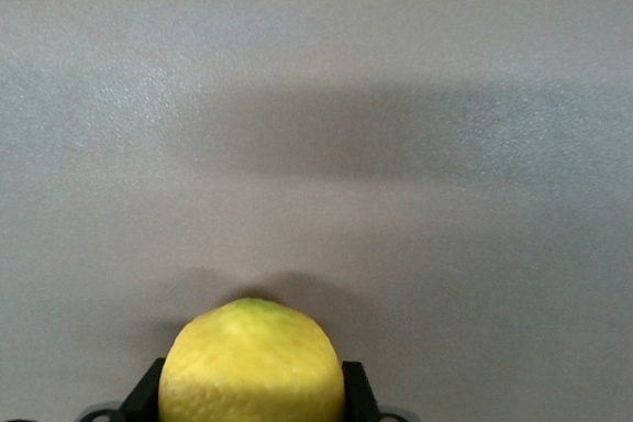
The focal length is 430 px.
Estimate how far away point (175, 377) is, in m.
0.127
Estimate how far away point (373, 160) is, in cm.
15.3
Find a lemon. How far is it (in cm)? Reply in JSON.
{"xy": [253, 391], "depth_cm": 11.8}
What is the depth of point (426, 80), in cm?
14.6
